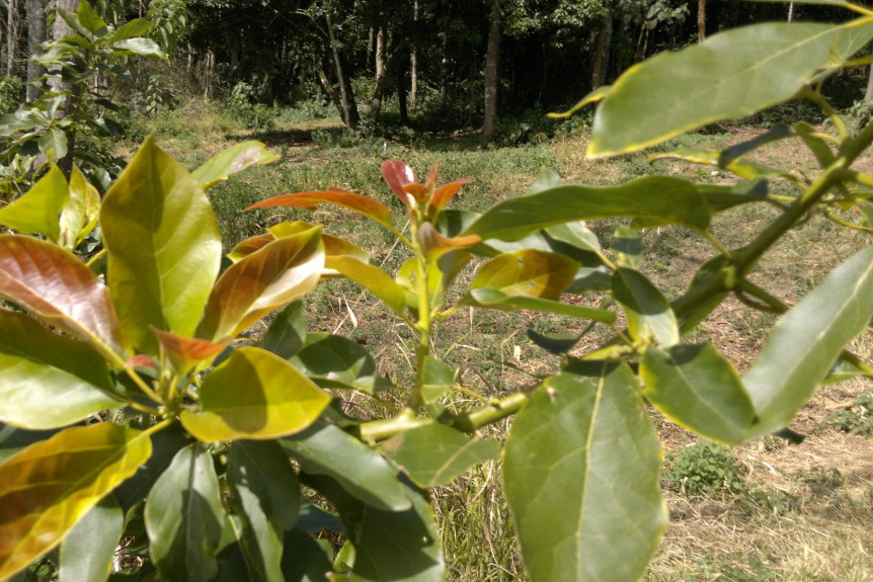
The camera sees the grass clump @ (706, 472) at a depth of 353.3cm.
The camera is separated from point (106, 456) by 85.3cm.
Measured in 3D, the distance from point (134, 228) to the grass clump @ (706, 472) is 332.5cm.
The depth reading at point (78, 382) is 90.8cm.
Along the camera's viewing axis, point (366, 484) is 84.4cm out.
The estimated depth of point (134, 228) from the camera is 89.7cm.
